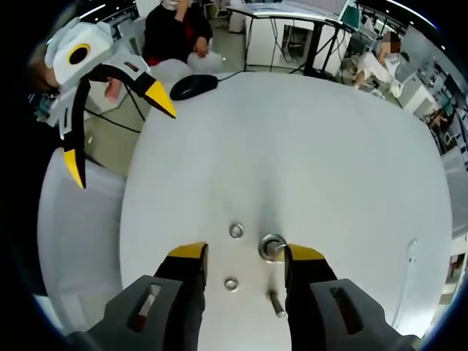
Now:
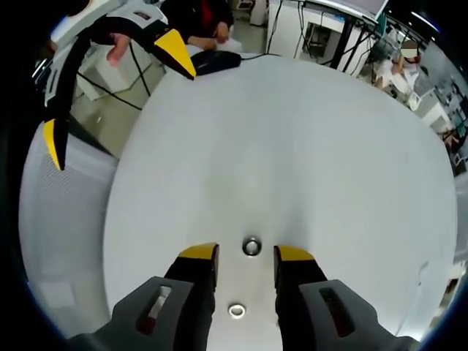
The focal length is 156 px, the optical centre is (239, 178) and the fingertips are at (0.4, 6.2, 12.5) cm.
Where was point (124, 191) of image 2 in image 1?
[135, 202]
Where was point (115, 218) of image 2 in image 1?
[129, 225]
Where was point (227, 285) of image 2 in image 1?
[222, 264]
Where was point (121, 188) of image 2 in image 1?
[131, 201]
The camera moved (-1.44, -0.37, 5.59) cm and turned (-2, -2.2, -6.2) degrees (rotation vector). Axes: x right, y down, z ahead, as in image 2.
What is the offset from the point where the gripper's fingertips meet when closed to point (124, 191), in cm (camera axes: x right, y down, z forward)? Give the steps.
Match in image 1: (135, 202)
Lens distortion: significant, but it mostly cancels in the depth
With the camera's turn undone = (135, 202) rotated by (2, 2.2, 6.2) degrees = (142, 185)
Disparity in x = 142 - 124 = 18 px
Pixels from centre = 142 - 239 = -97 px
Depth = (focal length * move right - pixels from centre * move ahead) / disparity = (156 * (-1.44) - (-97) * 5.59) / 18 = (-224.64 - (-542.23)) / 18 = 317.59 / 18 = 17.6 cm
Right of the camera: about -16.3 cm
Down from the camera: about 1.8 cm
From the fingertips = (right, down, depth) - fingertips = (-16.3, 1.8, 17.6) - (0.4, 6.2, 12.5) = (-16.7, -4.4, 5.1) cm
Between the fingers? no
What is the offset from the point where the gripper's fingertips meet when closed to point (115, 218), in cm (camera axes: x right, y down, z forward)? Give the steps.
Match in image 1: (129, 225)
Lens distortion: too large to triangulate
Estimated depth: about 15.8 cm
Right of the camera: about -17.1 cm
Down from the camera: about 5.4 cm
From the fingertips = (right, down, depth) - fingertips = (-17.1, 5.4, 15.8) - (0.4, 6.2, 12.5) = (-17.5, -0.8, 3.3) cm
Between the fingers? no
